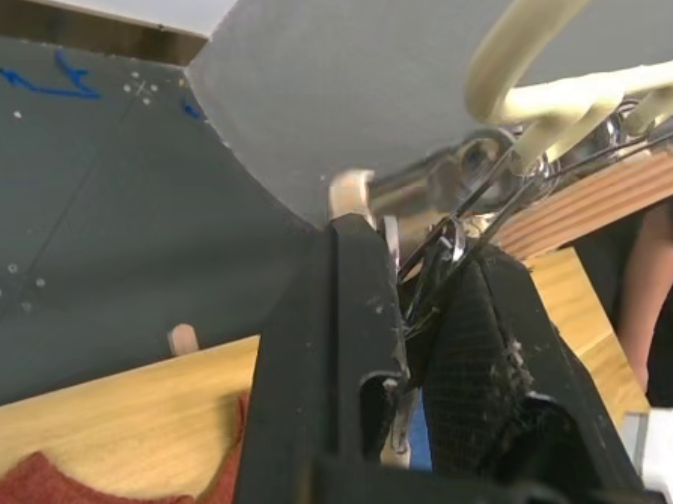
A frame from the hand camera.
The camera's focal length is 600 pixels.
(1) Find the depth of the spot at 325,245.
Solution: About 3.1 inches.
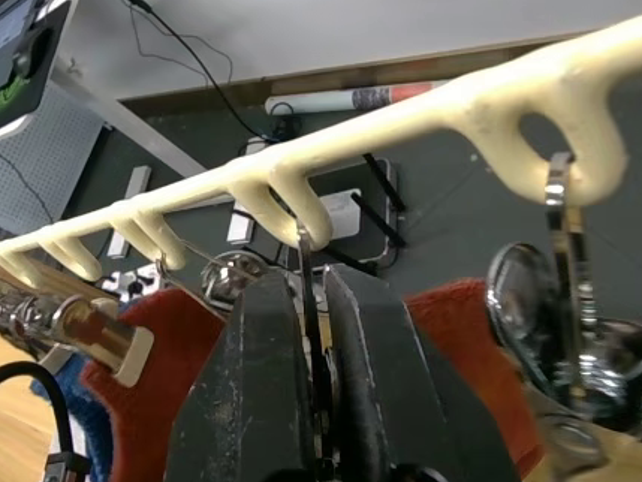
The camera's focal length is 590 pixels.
(2) Find the depth of the spot at 144,198.
Solution: About 5.3 inches.
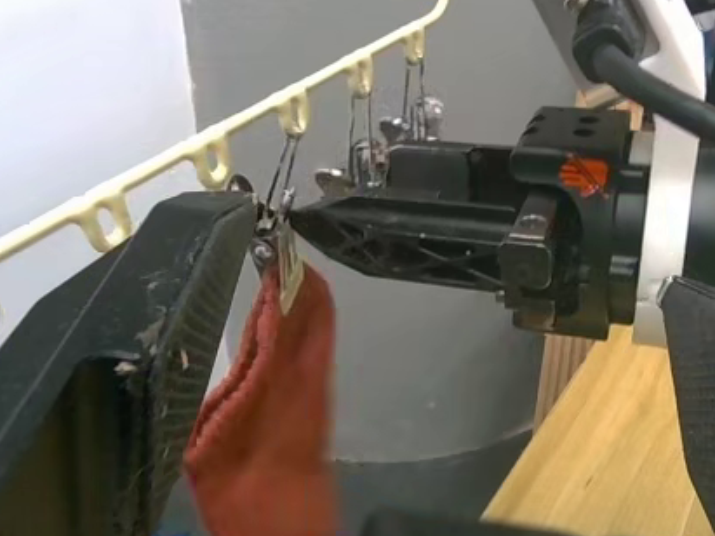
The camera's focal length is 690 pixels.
(3) Find the depth of the spot at 604,227.
Solution: About 6.5 inches.
